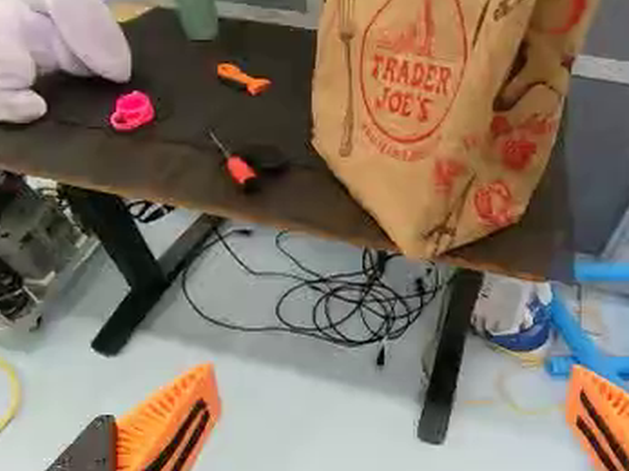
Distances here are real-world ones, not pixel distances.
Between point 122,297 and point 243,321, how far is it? 1.2 ft.
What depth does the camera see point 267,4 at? 3.8 ft.
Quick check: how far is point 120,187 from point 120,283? 2.7 ft.
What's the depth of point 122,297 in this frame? 4.5 ft.
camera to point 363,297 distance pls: 4.2 ft.
